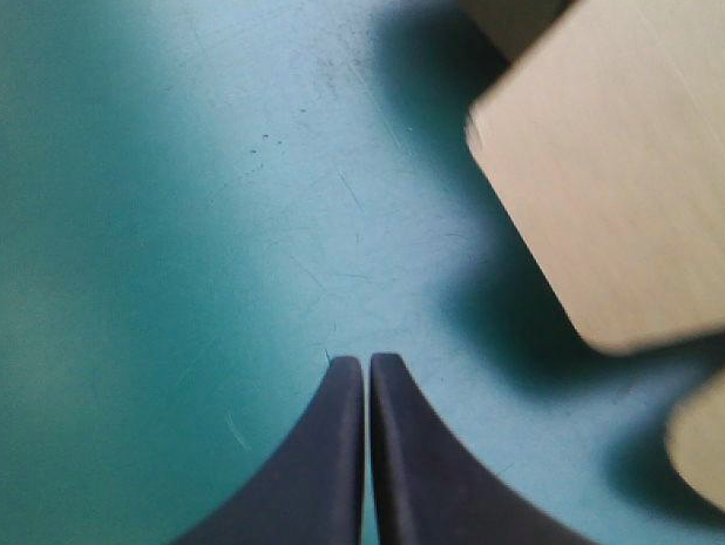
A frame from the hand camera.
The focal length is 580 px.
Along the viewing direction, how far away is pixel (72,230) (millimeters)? 320 millimeters
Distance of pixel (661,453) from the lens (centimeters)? 25.8 centimeters
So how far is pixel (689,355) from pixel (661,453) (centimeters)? 5.0 centimeters
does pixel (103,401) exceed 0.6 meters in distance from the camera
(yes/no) no
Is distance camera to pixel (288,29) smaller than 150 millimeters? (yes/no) no
